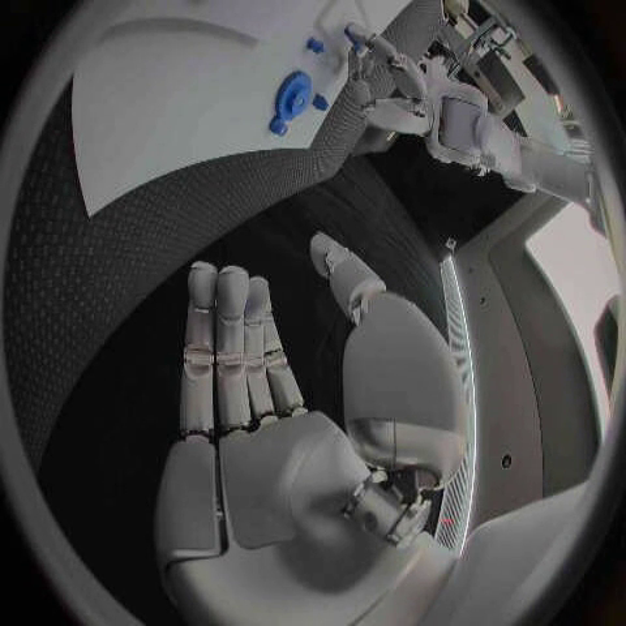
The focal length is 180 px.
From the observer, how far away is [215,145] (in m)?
0.145

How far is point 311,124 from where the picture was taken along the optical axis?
26.2cm

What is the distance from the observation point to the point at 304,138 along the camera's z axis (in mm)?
287

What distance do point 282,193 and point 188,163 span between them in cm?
30.1

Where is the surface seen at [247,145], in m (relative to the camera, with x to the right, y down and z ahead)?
(-0.082, -0.180, 0.186)

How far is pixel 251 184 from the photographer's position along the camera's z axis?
0.876 feet

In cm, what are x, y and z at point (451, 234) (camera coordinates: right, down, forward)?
(264.3, -115.9, 246.2)

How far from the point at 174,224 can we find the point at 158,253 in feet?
0.120

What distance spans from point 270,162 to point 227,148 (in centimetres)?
12.1

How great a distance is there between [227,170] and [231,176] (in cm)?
1.7

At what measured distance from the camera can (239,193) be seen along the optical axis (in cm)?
25.5

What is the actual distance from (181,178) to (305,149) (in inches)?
11.46

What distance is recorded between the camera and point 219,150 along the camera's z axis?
6.11 inches

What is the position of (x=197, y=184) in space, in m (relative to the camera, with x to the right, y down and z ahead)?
(-0.133, -0.124, 0.165)

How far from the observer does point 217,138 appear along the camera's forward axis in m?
0.140

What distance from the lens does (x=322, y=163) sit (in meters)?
0.475

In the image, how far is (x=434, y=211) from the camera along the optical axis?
2.391 meters

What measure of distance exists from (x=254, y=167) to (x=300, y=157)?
15.1cm
